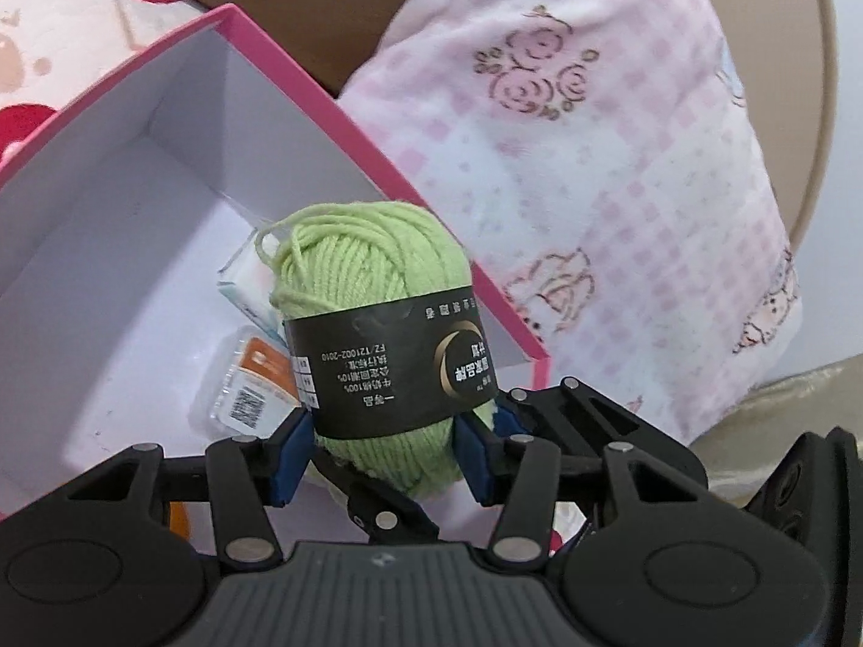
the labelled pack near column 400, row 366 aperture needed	0.042 m
